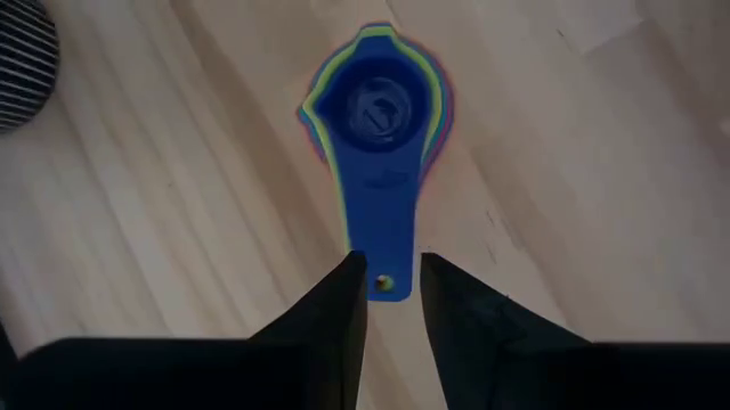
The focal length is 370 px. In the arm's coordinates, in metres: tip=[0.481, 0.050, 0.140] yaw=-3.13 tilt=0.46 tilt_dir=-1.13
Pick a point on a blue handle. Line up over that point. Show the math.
Blue handle: pixel (386, 283)
Spot straight below the gripper: (426, 249)
Offset right in the image ≈ -0.018 m
Offset up in the image ≈ -0.014 m
Image right, in the arm's axes = (cos(yaw), sin(yaw)) = (cos(-3.13), sin(-3.13)) = (-1.000, -0.012)
Image up, in the arm's axes = (-sin(yaw), cos(yaw)) = (0.012, -1.000)
Move = offset right × image right + offset up × image up = -0.018 × (-1.000, -0.012) + (-0.014) × (0.012, -1.000) = (0.018, 0.014) m
Target = tip + move = (0.481, 0.050) + (0.018, 0.014) = (0.499, 0.064) m
Distance to move = √(0.018² + 0.014²) = 0.023 m
Lined up to begin with (within 0.02 m)? 0.023 ≥ 0.02, so no
